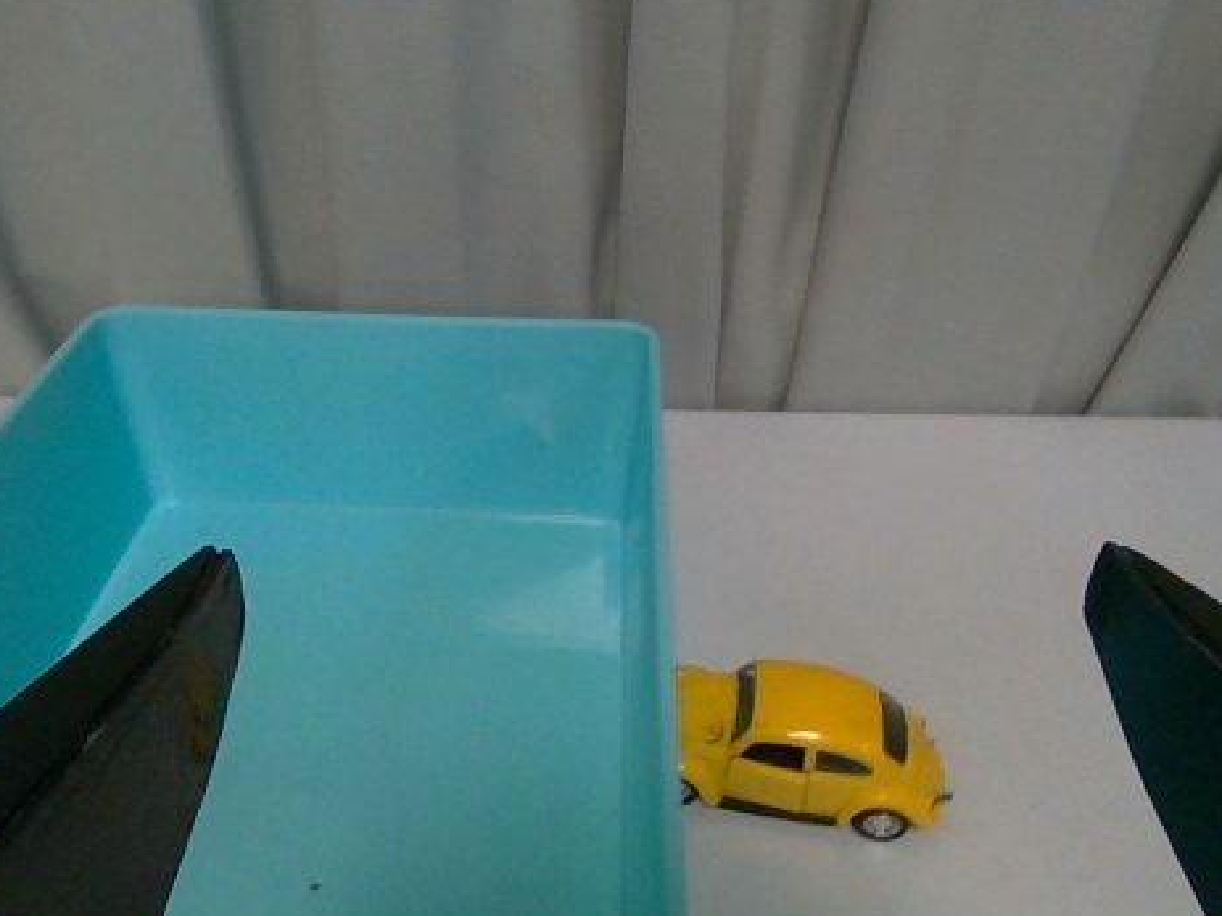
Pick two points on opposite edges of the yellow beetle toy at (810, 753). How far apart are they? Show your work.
Real size ≈ 5.0 cm
Edges: (798, 816), (828, 669)
Size in the image = sqrt((828 - 798)^2 + (816 - 669)^2) = 150 px
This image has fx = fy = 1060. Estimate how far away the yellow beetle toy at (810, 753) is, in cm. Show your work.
Distance = focal length * real size / size in the image = 1060 * 5.0 / 150 = 35.3 cm
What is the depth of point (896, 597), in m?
0.447
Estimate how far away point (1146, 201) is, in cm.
49.2
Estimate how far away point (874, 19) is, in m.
0.434
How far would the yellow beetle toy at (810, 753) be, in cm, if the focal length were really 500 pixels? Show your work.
Distance = focal length * real size / size in the image = 500 * 5.0 / 150 = 16.7 cm
